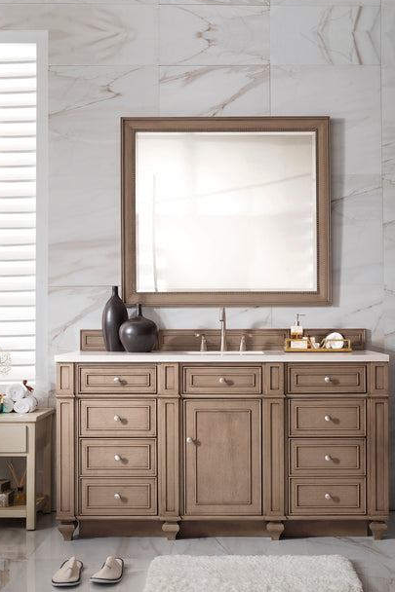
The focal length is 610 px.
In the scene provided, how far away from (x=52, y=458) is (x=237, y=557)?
1.23 m

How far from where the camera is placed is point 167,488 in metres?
2.79

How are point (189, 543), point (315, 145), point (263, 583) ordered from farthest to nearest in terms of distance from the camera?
point (315, 145)
point (189, 543)
point (263, 583)

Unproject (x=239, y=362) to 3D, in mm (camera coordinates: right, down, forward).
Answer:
(194, 309, 2813)

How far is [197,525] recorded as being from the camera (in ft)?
9.36

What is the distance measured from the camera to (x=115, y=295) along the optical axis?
10.5 feet

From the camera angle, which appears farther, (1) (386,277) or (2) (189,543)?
(1) (386,277)

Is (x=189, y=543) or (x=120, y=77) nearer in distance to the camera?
(x=189, y=543)

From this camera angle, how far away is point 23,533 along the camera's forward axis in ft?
9.63

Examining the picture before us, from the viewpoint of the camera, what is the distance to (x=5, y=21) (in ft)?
11.1

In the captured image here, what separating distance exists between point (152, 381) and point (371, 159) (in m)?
1.70

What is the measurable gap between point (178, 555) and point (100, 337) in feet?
4.01

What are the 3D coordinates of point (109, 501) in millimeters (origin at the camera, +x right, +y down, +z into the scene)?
(-405, 952, 2799)

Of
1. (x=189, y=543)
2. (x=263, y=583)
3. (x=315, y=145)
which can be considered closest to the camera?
(x=263, y=583)

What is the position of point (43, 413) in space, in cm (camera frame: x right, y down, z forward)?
(-78, 60, 310)

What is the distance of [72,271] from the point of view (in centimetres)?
334

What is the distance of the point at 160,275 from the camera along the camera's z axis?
3319 mm

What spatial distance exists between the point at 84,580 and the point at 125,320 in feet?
4.20

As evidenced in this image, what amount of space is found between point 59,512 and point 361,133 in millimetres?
2485

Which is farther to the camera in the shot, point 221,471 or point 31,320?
point 31,320

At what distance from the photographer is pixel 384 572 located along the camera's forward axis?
7.91 feet

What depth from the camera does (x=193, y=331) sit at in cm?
330

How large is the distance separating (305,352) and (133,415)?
0.89 meters
